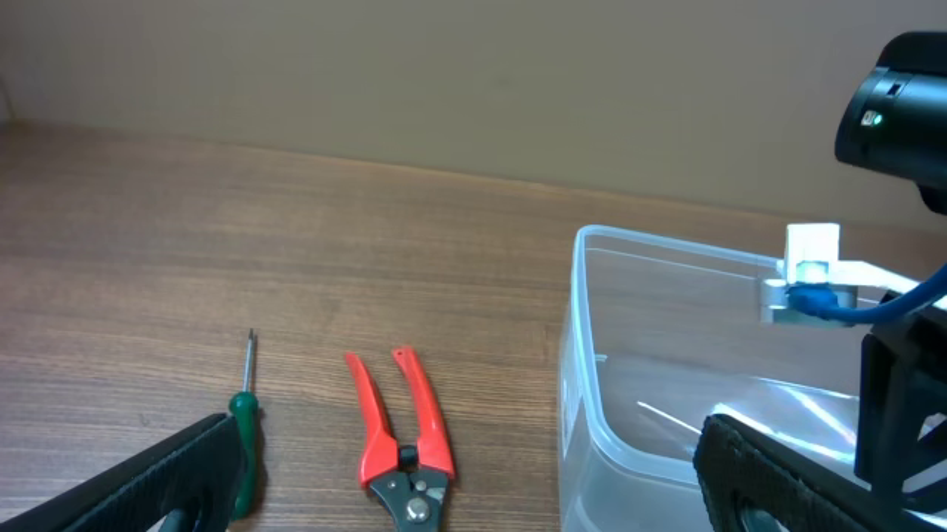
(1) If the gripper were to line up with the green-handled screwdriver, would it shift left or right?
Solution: Left.
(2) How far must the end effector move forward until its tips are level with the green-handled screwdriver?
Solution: Around 0.141 m.
